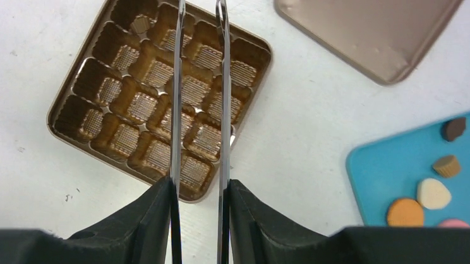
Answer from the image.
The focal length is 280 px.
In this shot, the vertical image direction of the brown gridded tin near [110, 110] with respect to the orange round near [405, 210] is up.
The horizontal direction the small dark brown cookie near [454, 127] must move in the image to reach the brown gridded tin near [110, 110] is left.
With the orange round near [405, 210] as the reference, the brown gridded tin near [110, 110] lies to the left in the picture.
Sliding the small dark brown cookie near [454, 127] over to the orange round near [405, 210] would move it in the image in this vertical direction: down.
